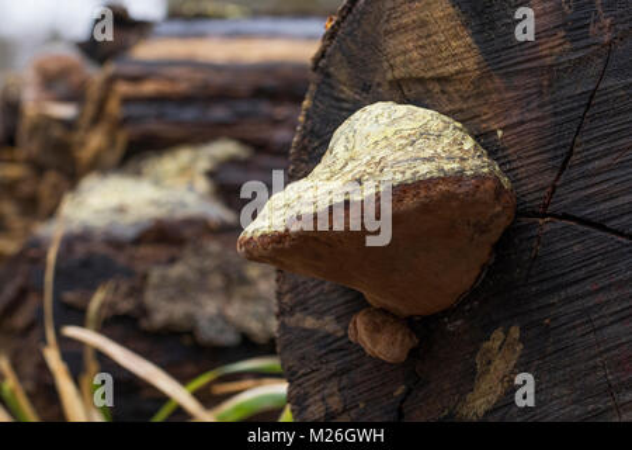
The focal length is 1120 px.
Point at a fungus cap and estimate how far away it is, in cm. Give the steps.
Pixel: (417, 210)
Edge pixels: (238, 243), (510, 187)
Span in pixels = sqrt((510 - 238)^2 + (243 - 187)^2) = 278 px
True span: about 11.5 cm
Depth = focal length * true span / span in pixels = 1120 * 11.5 / 278 = 46.3 cm
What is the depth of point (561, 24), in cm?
49.6
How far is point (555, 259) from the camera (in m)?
0.49
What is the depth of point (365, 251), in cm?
45.6
